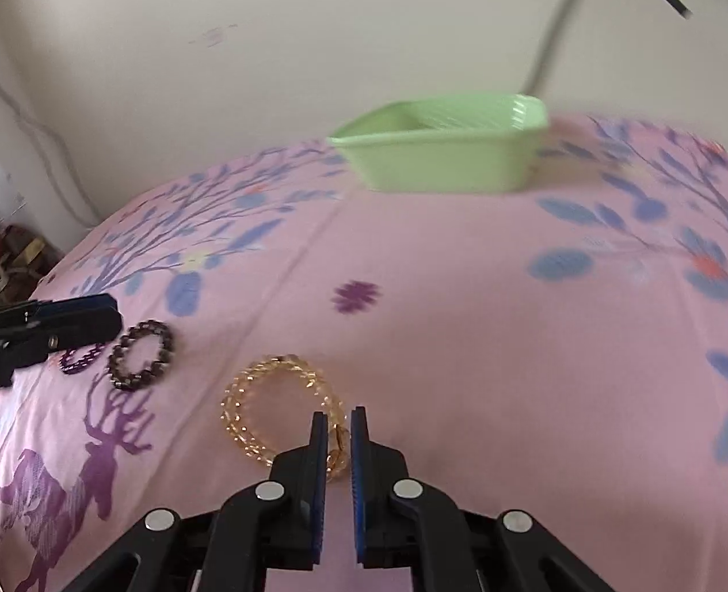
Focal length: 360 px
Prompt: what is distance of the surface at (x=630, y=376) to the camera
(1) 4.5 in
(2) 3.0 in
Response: 1

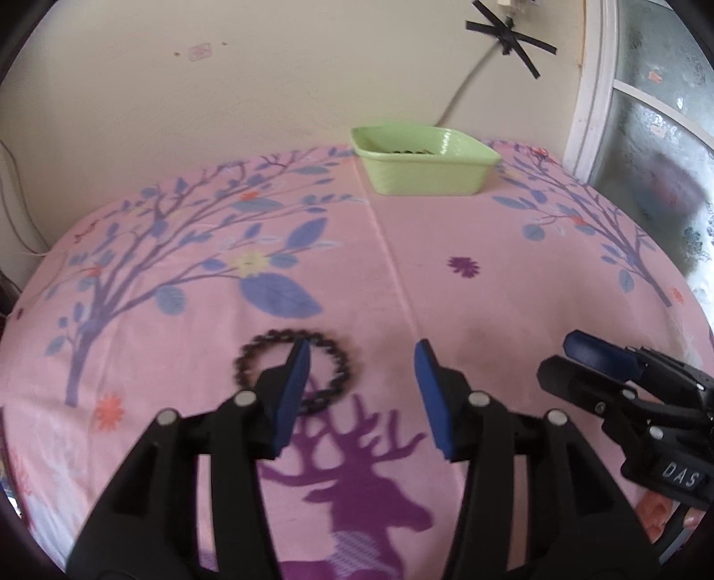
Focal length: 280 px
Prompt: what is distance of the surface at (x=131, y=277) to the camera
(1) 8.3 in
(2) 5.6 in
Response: 1

